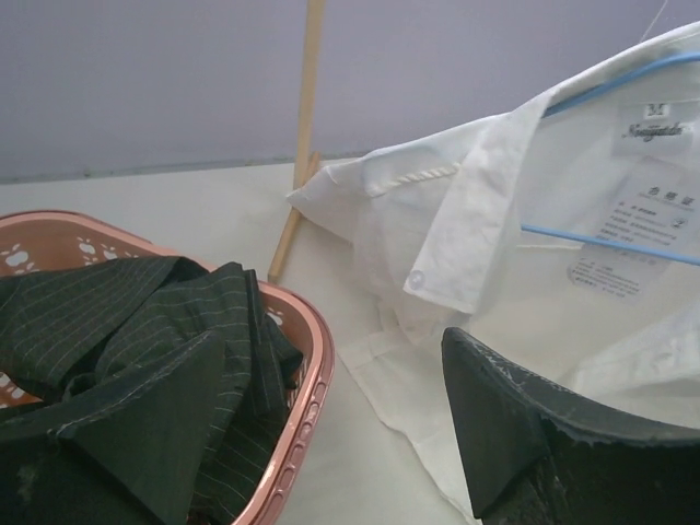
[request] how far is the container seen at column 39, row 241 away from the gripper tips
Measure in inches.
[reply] The container seen at column 39, row 241 is 12.8 inches away.
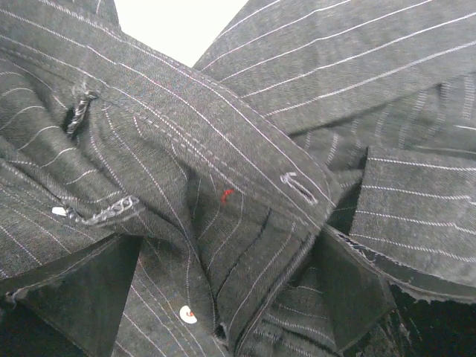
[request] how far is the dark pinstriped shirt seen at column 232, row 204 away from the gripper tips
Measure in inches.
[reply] The dark pinstriped shirt seen at column 232, row 204 is 1.4 inches away.
